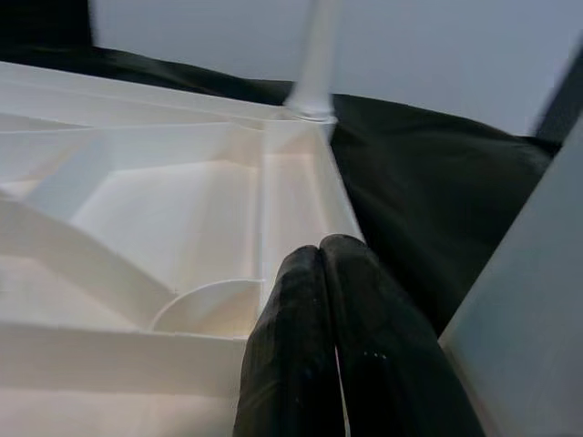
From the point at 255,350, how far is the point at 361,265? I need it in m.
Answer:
About 0.027 m.
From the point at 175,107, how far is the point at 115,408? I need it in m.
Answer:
About 0.231 m.
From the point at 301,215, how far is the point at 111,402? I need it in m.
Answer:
About 0.151 m.
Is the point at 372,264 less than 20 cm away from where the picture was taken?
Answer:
Yes.
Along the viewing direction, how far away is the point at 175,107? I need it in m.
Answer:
About 0.296 m.
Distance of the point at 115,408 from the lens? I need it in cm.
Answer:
About 12.4 cm.
